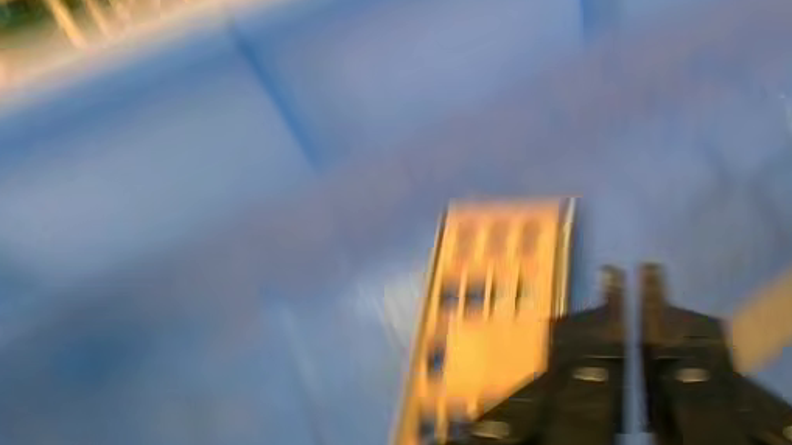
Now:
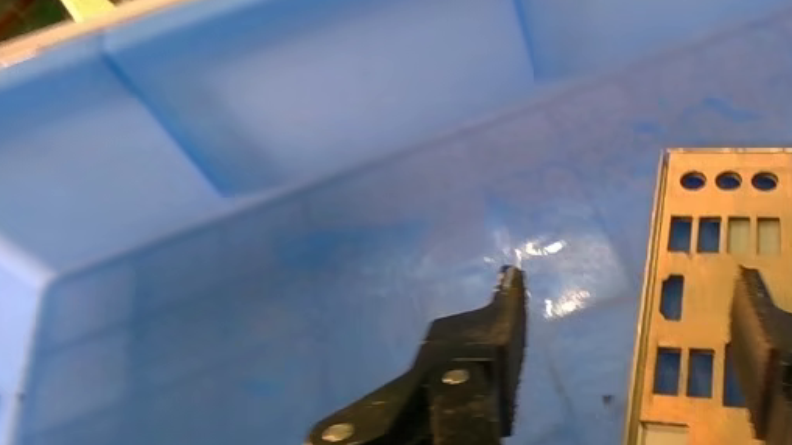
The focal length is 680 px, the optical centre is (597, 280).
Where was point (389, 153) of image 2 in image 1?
[174, 246]
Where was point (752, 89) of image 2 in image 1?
[516, 154]
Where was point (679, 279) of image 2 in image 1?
[443, 342]
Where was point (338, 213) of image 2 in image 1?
[122, 314]
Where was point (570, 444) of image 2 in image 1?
out of view
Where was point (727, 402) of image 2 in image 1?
out of view
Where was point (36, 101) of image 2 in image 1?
out of view
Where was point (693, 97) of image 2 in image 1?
[463, 166]
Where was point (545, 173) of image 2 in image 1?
[326, 253]
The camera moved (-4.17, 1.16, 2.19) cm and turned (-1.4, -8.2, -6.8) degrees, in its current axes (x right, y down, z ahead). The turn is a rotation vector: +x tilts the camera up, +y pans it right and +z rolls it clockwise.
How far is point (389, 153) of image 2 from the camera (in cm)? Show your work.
In image 1: (174, 246)
Lens distortion: small
Corrected for the turn = (174, 246) rotated by (1.4, 8.2, 6.8) degrees = (305, 192)
Parallax in x = 305 − 389 = -84 px
Pixels from centre = 305 − 597 = -292 px
Depth = (focal length × move right − pixels from centre × move ahead) ÷ parallax = (680 × (-4.17) − (-292) × 2.19) ÷ (-84) = (-2835.6 − (-639.48)) ÷ (-84) = -2196.12 ÷ (-84) = 26.1 cm
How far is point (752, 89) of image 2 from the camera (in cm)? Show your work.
In image 1: (516, 154)
Lens distortion: small
Corrected for the turn = (516, 154) rotated by (1.4, 8.2, 6.8) degrees = (630, 134)
Parallax in x = 630 − 752 = -122 px
Pixels from centre = 630 − 597 = 33 px
Depth = (focal length × move right − pixels from centre × move ahead) ÷ parallax = (680 × (-4.17) − 33 × 2.19) ÷ (-122) = (-2835.6 − 72.27) ÷ (-122) = -2907.87 ÷ (-122) = 23.8 cm
